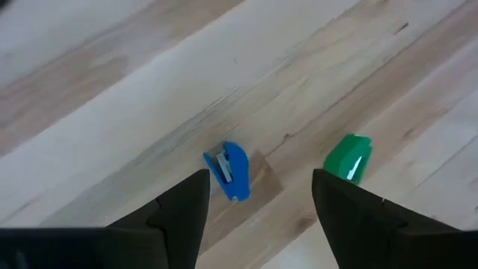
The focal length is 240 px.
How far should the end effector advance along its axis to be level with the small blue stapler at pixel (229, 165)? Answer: about 4.6 cm
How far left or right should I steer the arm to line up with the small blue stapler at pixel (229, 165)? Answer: 1.7 cm left
